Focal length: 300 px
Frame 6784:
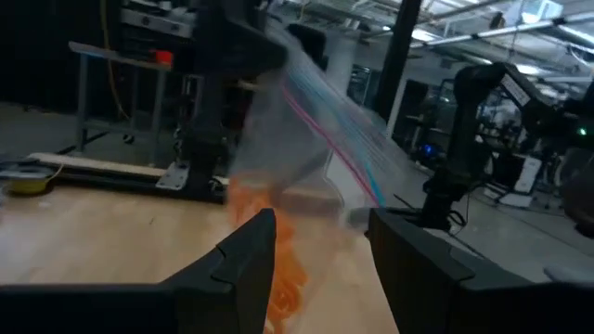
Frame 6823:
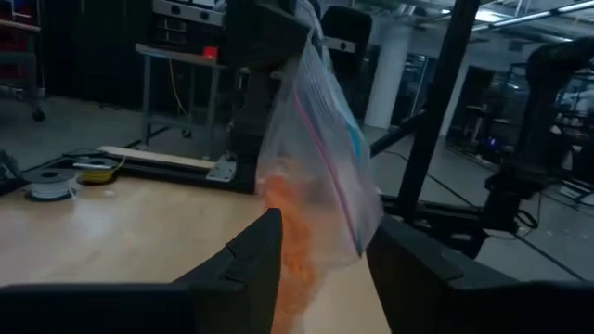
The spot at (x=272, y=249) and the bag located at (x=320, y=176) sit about 35 millimetres from each other.
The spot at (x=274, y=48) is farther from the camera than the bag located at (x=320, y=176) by 90 millimetres.
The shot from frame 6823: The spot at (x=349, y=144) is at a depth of 108 millimetres.
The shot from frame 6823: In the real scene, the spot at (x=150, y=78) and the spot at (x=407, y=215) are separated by 2550 millimetres, point to point.
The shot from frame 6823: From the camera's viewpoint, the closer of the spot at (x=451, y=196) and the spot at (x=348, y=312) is the spot at (x=348, y=312).
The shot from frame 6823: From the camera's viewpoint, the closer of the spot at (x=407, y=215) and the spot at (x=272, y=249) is the spot at (x=272, y=249).
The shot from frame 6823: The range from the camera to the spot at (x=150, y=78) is 2532 millimetres.
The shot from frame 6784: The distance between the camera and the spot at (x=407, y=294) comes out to 79 millimetres.
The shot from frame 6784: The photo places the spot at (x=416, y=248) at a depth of 74 millimetres.
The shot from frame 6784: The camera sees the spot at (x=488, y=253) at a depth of 2582 millimetres.
